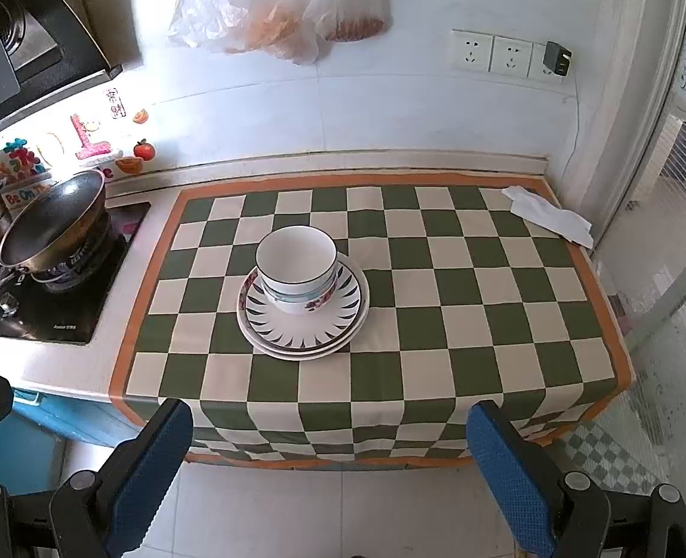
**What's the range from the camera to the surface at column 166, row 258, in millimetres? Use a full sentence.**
In this image, the depth of the surface at column 166, row 258 is roughly 690 mm.

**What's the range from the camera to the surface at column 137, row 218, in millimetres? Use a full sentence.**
In this image, the depth of the surface at column 137, row 218 is roughly 777 mm.

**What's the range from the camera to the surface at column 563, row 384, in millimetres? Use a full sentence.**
In this image, the depth of the surface at column 563, row 384 is roughly 486 mm.

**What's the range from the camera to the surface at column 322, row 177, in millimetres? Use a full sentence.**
In this image, the depth of the surface at column 322, row 177 is roughly 820 mm.

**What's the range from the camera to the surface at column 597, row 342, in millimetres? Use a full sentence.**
In this image, the depth of the surface at column 597, row 342 is roughly 525 mm.

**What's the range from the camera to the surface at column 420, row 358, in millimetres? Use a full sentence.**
In this image, the depth of the surface at column 420, row 358 is roughly 531 mm.

